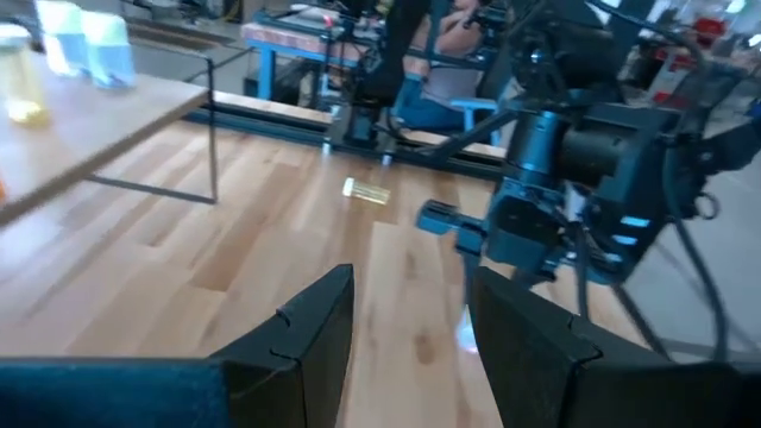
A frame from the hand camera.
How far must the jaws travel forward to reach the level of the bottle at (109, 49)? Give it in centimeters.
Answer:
29 centimeters along the approach axis.
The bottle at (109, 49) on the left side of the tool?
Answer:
Yes
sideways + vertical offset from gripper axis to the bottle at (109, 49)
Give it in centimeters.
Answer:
The gripper should go 27 centimeters left and 8 centimeters up.
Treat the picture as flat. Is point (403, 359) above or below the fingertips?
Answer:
Point (403, 359) appears below the fingertips in the picture.
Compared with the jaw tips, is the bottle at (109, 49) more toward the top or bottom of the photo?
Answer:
The bottle at (109, 49) is closer to the top edge than the jaw tips.
